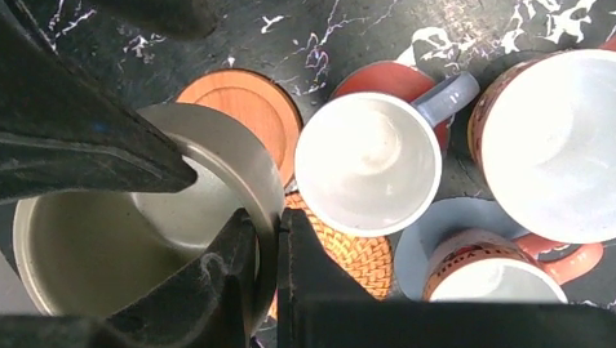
Measure the straight-line distance from the point at x=145, y=155 to the point at x=147, y=266. Answer in inches. Roughly is fine. Tell me briefly. Estimated: 3 in.
Which sits closer to the camera, the point at x=575, y=339 or the point at x=118, y=261, in this frame? Tell me briefly. It's the point at x=575, y=339.
Has the point at x=284, y=124 got more than 8.5 in of space between it and the camera? Yes.
Distance of the point at x=425, y=115 from the lens in inches? Roughly is fine. Tell me briefly. Approximately 11 in.
Find the depth of the point at x=610, y=282. Answer in inches. Roughly is fine. Tell me briefly. The depth is 14 in.
Less than 3 in between the lens and the point at x=145, y=155? No.
What's the depth of the point at x=147, y=266 in this frame in inches? Roughly is fine. Tell me briefly. Its depth is about 7 in.
